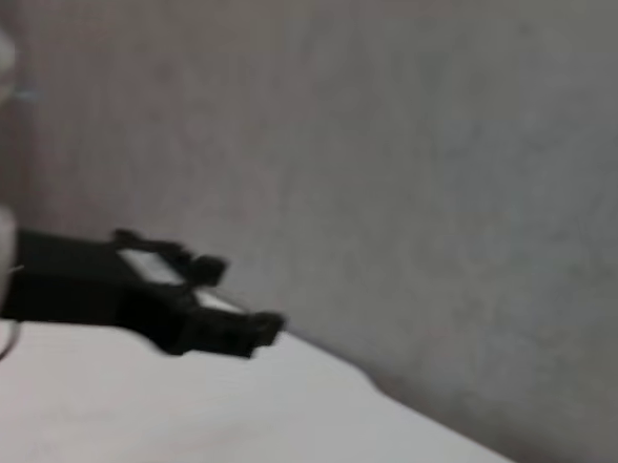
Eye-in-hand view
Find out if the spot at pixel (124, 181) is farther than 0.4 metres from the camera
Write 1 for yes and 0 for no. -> 1
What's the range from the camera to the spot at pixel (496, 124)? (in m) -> 0.555 metres
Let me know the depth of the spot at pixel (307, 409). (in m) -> 0.571 metres
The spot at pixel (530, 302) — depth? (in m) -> 0.553 metres
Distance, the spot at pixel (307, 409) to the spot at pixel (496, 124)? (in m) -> 0.303 metres
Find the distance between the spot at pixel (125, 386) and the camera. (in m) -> 0.567 metres
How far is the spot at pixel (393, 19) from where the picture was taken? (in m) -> 0.606 metres
